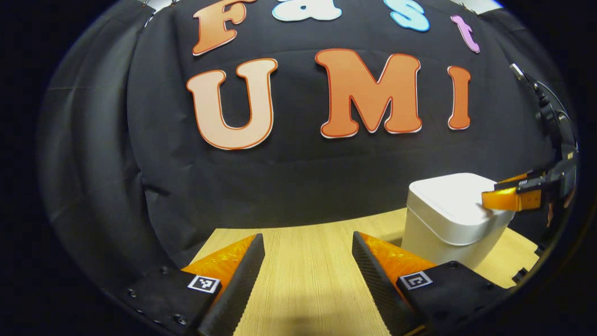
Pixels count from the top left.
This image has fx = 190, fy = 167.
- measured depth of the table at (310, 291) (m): 0.380
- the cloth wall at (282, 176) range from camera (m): 0.588
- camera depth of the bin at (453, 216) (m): 0.189
